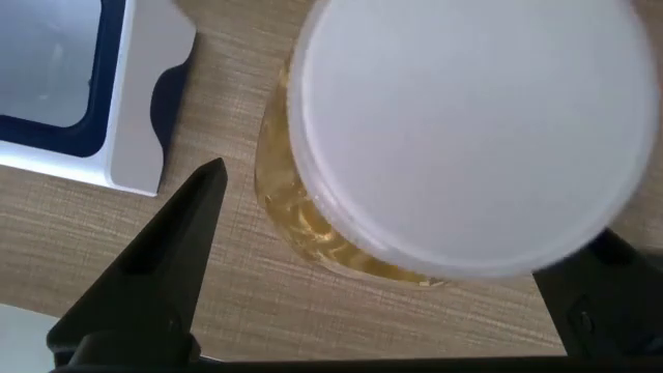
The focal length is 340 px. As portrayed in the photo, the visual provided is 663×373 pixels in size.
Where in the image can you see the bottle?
[310, 224]

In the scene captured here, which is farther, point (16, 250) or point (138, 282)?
point (16, 250)

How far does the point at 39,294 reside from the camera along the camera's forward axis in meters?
0.210

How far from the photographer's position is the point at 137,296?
73mm

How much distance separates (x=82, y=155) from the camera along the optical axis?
0.167 meters

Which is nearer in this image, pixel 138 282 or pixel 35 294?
pixel 138 282

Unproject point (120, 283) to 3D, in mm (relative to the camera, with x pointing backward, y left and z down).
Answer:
(-74, 46, 21)

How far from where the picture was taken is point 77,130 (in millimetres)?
167

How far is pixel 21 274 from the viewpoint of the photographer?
0.690 ft

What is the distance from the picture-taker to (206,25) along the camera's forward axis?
0.203 m

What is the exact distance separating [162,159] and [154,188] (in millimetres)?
18

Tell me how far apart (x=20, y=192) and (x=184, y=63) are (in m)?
0.134

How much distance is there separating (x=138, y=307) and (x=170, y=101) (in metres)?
0.161

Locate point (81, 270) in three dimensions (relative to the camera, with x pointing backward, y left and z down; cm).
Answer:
(-21.3, 15.7, 5.4)

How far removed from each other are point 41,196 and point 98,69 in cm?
10.6

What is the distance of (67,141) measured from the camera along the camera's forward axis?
0.546 ft

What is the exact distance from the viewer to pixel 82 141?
168mm

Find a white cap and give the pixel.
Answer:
(467, 135)
